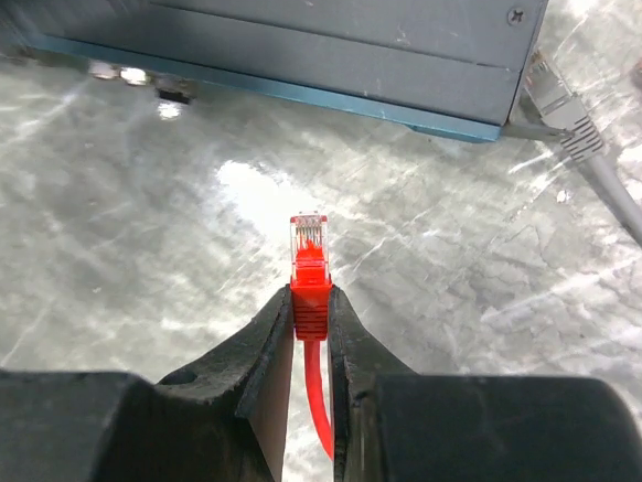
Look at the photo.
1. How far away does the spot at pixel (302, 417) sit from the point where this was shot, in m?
approx. 0.211 m
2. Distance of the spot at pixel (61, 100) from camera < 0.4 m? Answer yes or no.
yes
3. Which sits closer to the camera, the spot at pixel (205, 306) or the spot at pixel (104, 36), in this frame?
the spot at pixel (104, 36)
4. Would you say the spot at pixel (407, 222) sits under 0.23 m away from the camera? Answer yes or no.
yes
